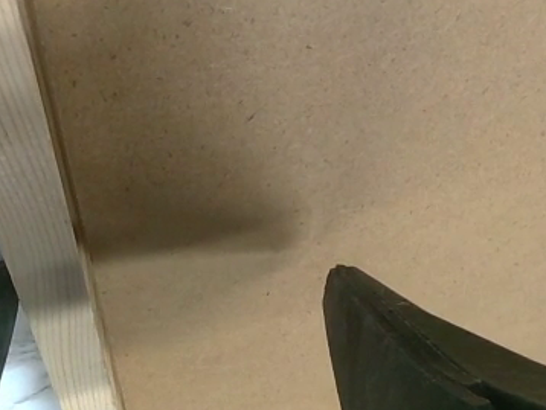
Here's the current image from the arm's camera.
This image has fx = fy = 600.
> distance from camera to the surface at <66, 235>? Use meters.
0.121 meters
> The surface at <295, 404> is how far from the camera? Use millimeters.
222 millimeters
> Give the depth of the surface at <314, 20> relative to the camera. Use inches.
4.9 inches
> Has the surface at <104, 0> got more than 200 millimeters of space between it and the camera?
no
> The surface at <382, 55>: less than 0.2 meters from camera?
yes
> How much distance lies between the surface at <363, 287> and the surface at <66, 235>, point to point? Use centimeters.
6.3 centimeters
